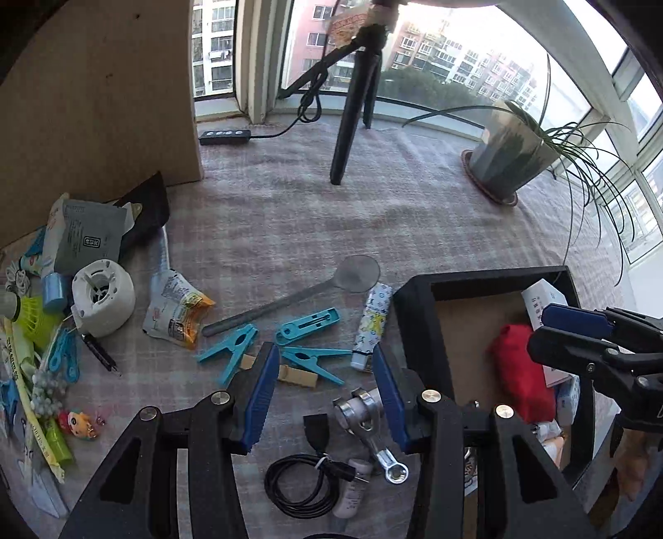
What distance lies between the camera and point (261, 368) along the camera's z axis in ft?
0.312

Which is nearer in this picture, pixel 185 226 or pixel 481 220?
pixel 185 226

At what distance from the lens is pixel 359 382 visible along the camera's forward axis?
199 mm

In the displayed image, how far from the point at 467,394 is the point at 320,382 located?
0.492 ft

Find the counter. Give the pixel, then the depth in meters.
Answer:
(290,214), 0.251 meters

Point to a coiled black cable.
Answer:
(302, 484)

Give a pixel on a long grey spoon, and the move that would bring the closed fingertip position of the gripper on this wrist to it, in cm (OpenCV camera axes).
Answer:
[298, 295], offset (-2.5, -2.1, 8.7)

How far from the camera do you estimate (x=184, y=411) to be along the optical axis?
0.227ft

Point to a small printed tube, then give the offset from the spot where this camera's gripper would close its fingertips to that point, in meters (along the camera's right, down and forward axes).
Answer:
(373,327), offset (0.039, 0.005, 0.080)

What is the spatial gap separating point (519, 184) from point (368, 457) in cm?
42.7

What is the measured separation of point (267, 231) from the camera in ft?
0.781

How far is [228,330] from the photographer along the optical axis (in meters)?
0.195

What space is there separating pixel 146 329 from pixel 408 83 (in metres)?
0.514

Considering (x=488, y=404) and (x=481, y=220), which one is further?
(x=481, y=220)

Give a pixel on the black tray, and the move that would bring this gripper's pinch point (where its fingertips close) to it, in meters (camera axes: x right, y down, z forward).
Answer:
[419,314], offset (0.072, -0.008, 0.059)

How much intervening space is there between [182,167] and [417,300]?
27.0 centimetres

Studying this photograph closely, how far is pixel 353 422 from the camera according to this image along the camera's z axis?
0.528 feet

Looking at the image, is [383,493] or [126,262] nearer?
[383,493]

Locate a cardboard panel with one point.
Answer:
(94, 104)

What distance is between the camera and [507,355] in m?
0.202

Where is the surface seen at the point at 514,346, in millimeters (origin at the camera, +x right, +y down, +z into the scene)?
(189, 67, 200)

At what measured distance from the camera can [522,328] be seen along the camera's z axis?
21.1 centimetres

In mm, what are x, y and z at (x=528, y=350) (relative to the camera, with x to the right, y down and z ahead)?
(103, 36, 96)
